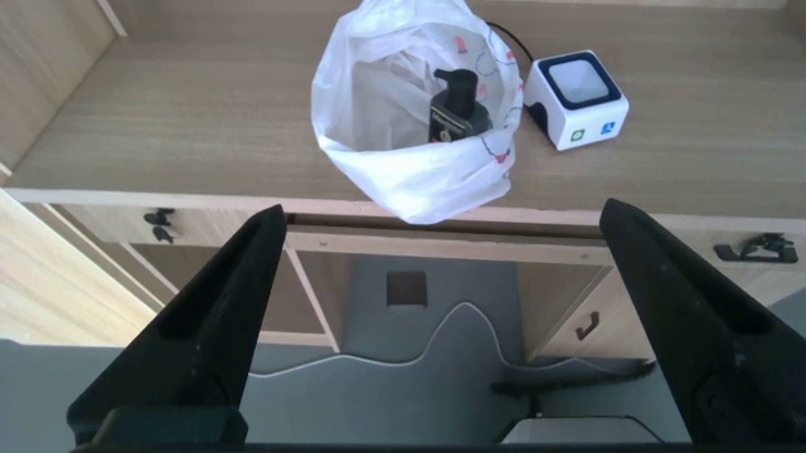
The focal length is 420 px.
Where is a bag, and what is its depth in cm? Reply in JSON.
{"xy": [416, 113], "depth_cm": 57.6}
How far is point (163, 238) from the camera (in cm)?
57.4
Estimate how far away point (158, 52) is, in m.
0.668
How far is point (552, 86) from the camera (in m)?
0.527
